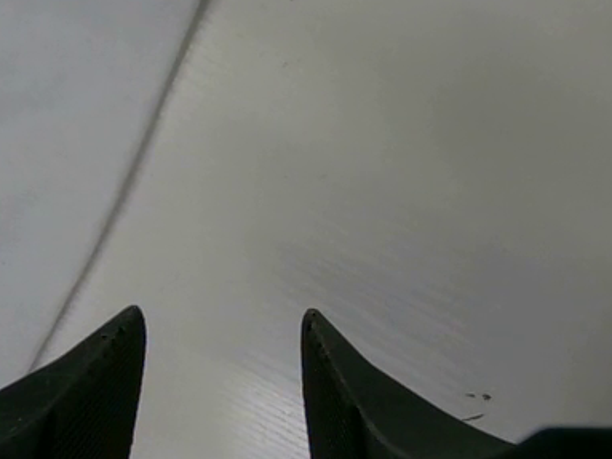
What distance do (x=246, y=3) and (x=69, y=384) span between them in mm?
164

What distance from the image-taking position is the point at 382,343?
0.846 feet

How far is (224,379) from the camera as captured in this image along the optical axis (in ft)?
0.843

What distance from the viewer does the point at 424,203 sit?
243 millimetres

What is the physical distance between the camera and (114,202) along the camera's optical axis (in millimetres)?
233

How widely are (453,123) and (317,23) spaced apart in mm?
62

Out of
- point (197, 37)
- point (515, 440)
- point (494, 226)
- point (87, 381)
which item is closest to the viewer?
point (87, 381)

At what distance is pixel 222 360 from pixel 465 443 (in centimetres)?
19.0

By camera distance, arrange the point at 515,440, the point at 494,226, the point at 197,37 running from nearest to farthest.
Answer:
the point at 197,37
the point at 494,226
the point at 515,440

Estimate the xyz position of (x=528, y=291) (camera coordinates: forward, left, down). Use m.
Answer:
(0.256, -0.087, 0.025)

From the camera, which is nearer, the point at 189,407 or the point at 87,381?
the point at 87,381

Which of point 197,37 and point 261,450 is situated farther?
point 261,450

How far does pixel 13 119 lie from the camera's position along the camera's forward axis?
0.728 ft

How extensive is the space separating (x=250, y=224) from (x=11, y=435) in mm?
172

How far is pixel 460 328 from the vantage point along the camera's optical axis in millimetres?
258

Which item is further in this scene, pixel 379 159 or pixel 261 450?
pixel 261 450

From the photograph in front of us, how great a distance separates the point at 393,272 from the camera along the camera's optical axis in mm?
250

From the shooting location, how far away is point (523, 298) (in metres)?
0.257

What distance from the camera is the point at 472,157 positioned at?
24.0 centimetres

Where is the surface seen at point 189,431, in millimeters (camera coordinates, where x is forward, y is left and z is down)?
(262, 50, 86)

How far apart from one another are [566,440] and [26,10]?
22.8 centimetres

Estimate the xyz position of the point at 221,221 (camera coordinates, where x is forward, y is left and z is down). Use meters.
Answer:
(0.239, 0.033, -0.003)
